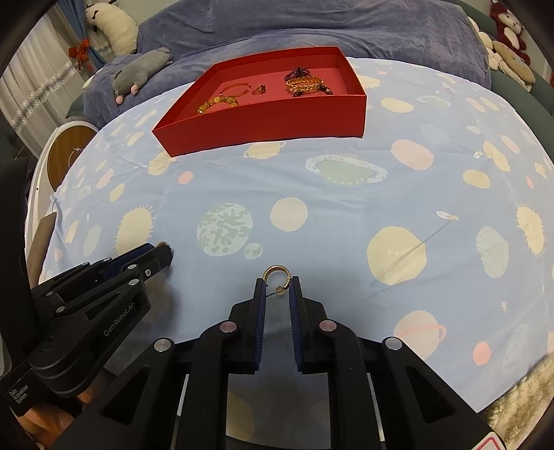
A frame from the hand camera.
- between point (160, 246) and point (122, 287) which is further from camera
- That would be point (160, 246).
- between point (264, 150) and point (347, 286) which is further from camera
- That would be point (264, 150).
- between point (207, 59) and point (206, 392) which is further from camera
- That would be point (207, 59).
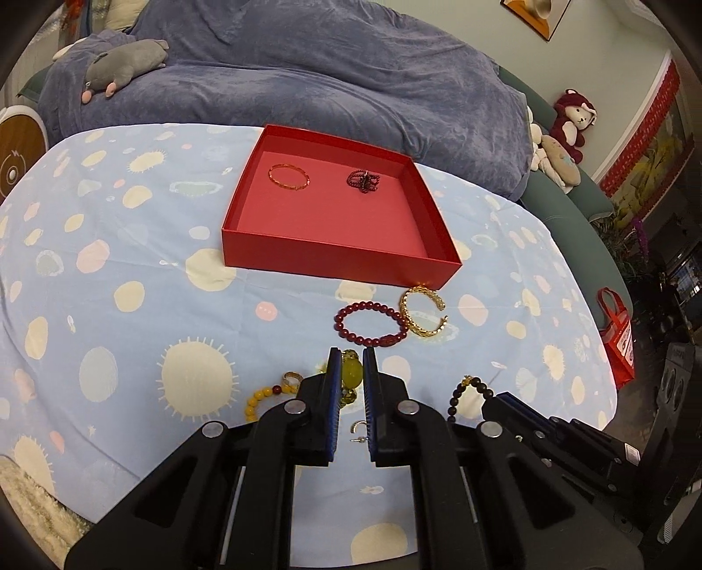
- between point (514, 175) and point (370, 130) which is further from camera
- That would be point (514, 175).
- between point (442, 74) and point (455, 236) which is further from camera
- That would be point (442, 74).
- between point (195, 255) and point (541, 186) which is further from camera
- That would be point (541, 186).
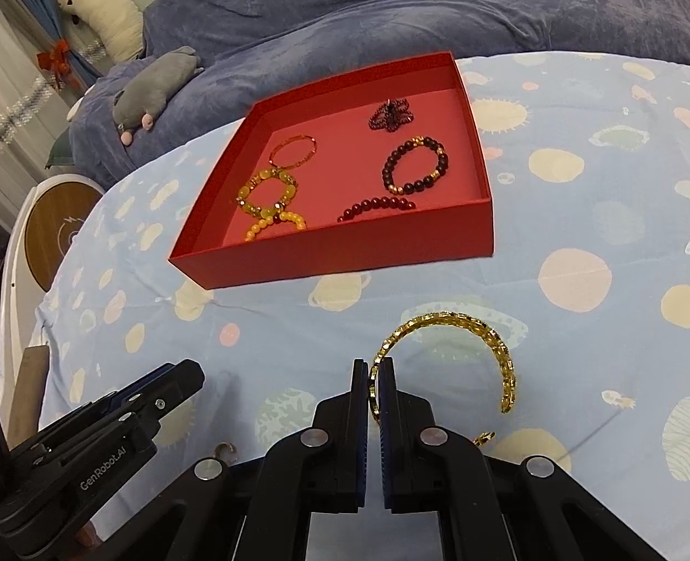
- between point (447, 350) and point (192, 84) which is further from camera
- That would be point (192, 84).
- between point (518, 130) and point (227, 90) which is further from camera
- That would be point (227, 90).
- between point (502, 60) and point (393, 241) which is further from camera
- That would be point (502, 60).
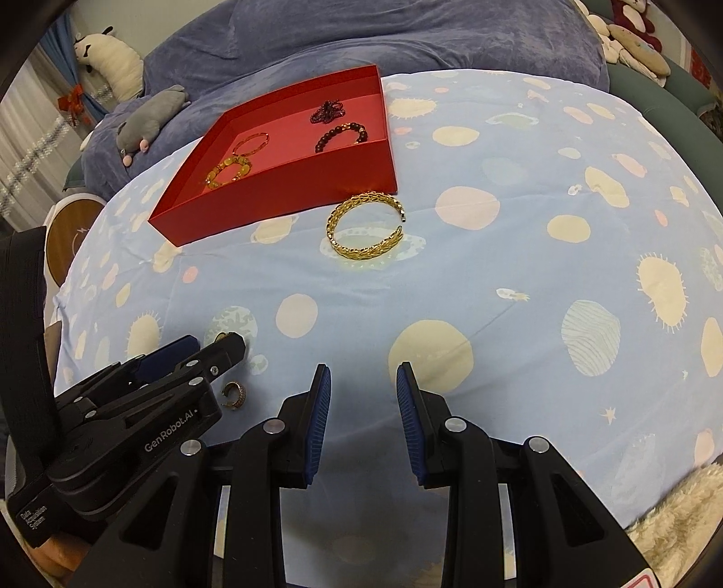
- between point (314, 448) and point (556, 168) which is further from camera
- That would be point (556, 168).
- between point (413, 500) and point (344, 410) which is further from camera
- That would be point (344, 410).
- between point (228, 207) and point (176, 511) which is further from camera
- That would be point (228, 207).
